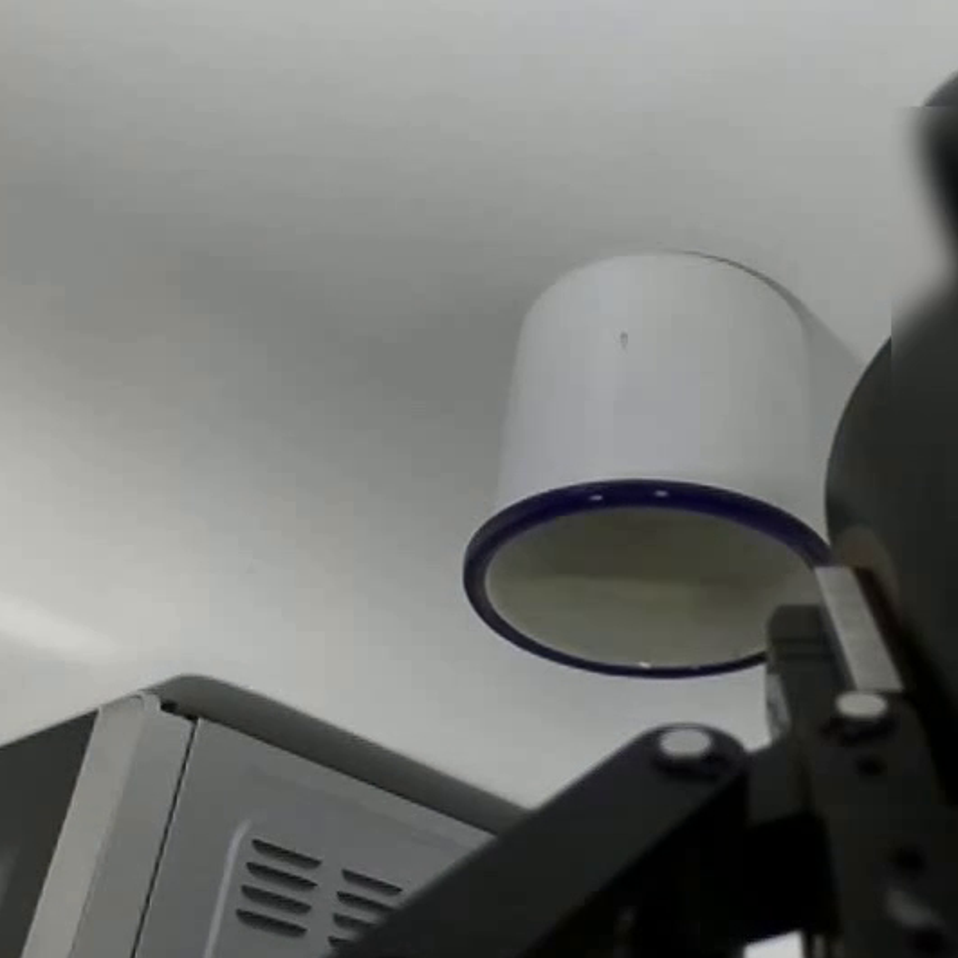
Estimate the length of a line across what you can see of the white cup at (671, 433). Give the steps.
Actual size ≈ 10.7 cm
Edge pixels: (611, 675), (715, 259)
Apparent size = √((715 − 611)² + (675 − 259)²) = 429 px
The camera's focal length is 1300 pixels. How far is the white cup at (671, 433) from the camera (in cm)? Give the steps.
Depth = focal length × actual size / apparent size = 1300 × 10.7 / 429 = 32.4 cm
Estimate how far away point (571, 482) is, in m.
0.281
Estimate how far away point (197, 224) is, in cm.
32.3
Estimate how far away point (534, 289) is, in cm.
33.8
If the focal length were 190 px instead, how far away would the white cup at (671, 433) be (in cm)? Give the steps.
Depth = focal length × actual size / apparent size = 190 × 10.7 / 429 = 4.7 cm
